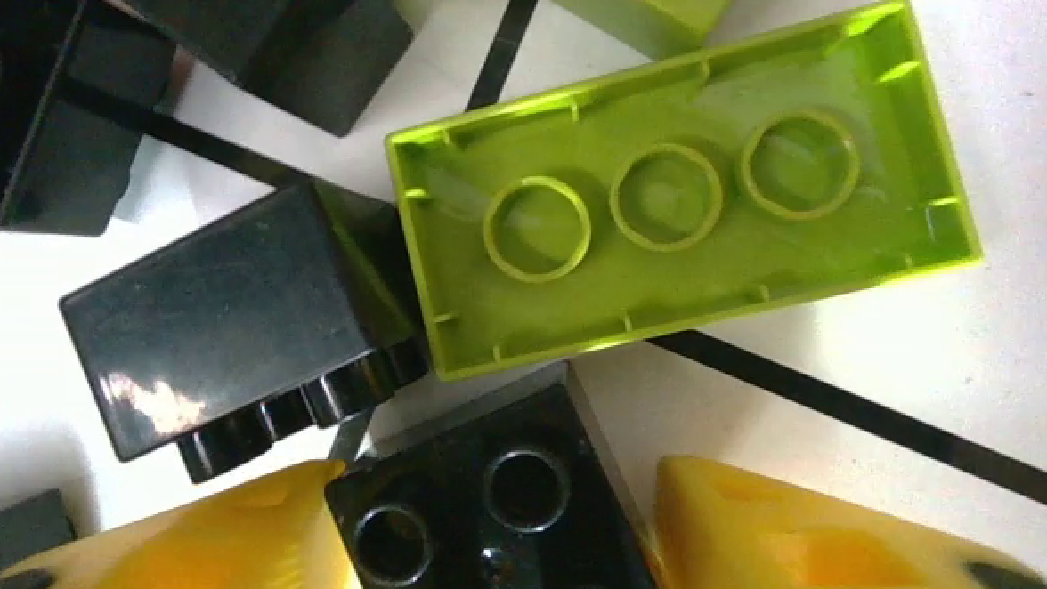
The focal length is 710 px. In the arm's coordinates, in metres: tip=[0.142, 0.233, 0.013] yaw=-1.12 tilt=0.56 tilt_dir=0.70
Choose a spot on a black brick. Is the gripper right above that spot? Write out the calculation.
Black brick: pixel (513, 554)
Where the gripper would land: (501, 498)
Error right in the picture ≈ 0.004 m
Error up in the picture ≈ -0.002 m
Picture right, in the arm's axes = (cos(yaw), sin(yaw)) = (cos(-1.12), sin(-1.12)) = (0.436, -0.900)
Picture up, in the arm's axes = (-sin(yaw), cos(yaw)) = (0.900, 0.436)
Move = error right × picture right + error up × picture up = 0.004 × (0.436, -0.900) + (-0.002) × (0.900, 0.436) = (0.000, -0.004) m
Target = tip + move = (0.142, 0.233) + (0.000, -0.004) = (0.142, 0.229) m
Length of the move = √(0.000² + (-0.004)²) = 0.004 m
Lined up (within 0.02 m)? 0.004 < 0.02, so yes
